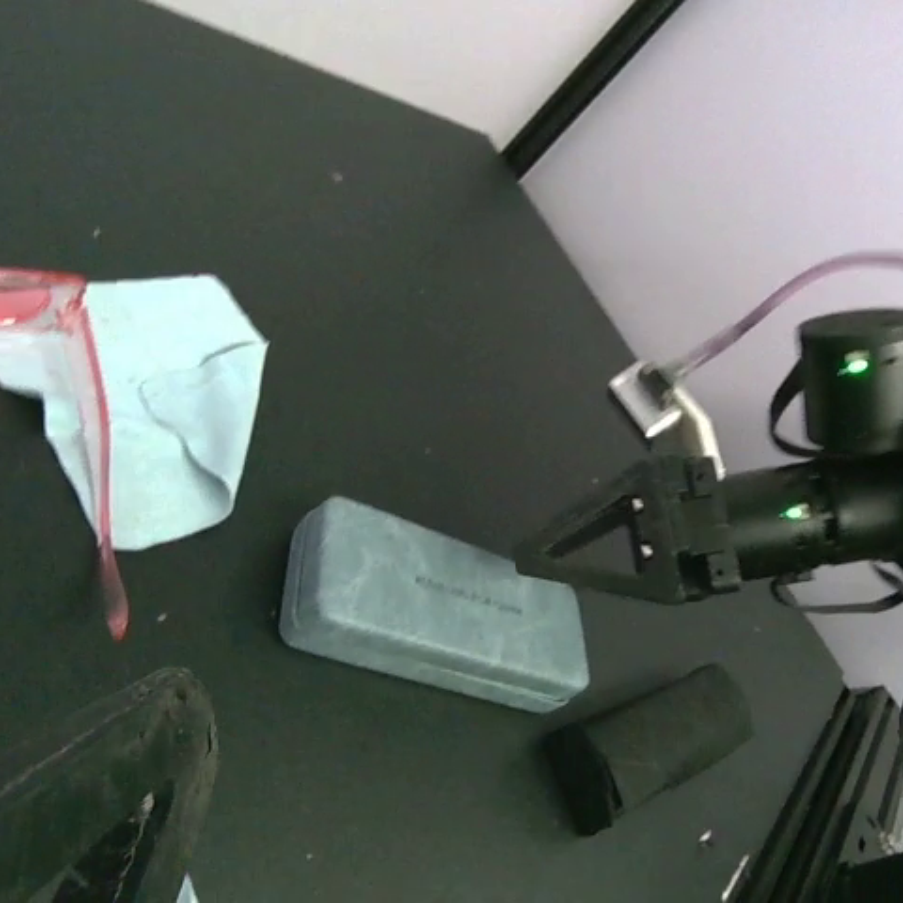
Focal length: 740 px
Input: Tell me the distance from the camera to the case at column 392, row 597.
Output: 12.9 inches
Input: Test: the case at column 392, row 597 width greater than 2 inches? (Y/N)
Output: Y
